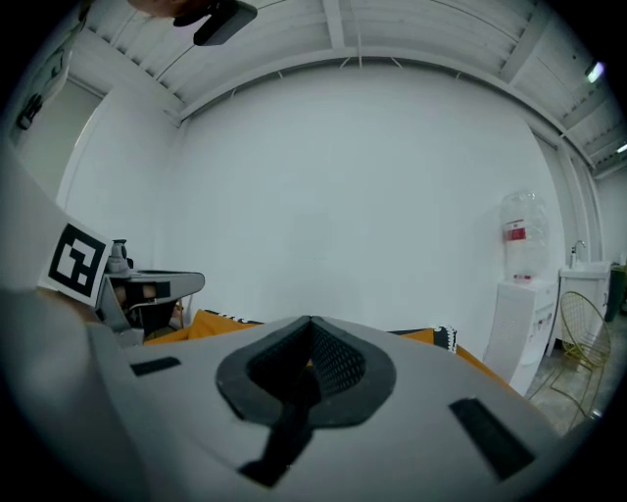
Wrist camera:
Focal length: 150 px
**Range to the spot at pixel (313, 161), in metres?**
0.775

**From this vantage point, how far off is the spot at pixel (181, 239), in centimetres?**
98.0

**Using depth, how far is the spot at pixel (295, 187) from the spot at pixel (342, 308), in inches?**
26.9

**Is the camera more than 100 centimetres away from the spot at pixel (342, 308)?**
No.

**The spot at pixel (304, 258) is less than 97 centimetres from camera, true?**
Yes.

